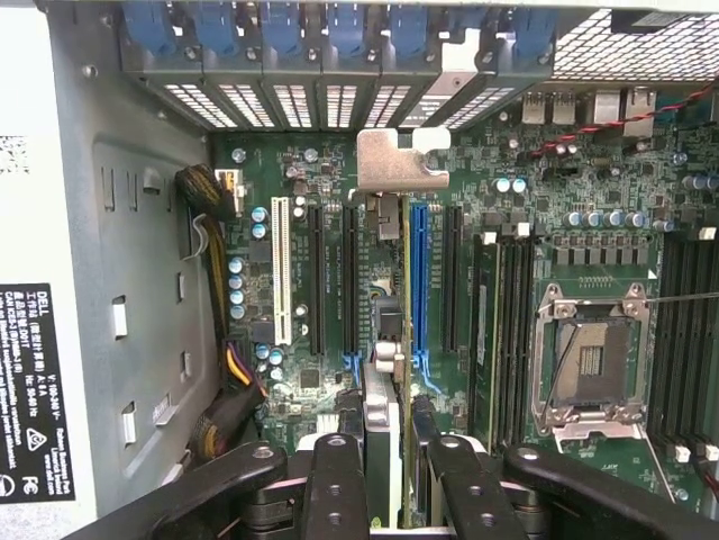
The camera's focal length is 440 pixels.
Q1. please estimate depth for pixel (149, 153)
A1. ~174 millimetres

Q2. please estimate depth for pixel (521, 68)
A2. ~155 millimetres

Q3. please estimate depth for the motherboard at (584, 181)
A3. ~272 millimetres

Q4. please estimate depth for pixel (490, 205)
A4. ~270 millimetres

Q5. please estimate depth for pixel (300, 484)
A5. ~97 millimetres

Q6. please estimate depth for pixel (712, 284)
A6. ~285 millimetres

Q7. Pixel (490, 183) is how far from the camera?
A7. ~268 millimetres

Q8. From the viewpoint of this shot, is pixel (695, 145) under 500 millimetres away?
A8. yep

